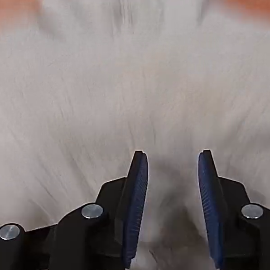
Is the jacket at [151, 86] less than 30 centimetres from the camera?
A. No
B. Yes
B
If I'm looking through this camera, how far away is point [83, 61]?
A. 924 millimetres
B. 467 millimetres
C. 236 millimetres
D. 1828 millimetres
C
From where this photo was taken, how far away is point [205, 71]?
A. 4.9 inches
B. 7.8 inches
B
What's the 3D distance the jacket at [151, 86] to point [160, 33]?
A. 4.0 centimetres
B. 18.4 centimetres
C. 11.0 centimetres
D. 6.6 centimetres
D
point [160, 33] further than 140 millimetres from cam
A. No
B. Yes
B
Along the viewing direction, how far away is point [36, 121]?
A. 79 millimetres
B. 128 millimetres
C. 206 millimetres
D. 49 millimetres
C
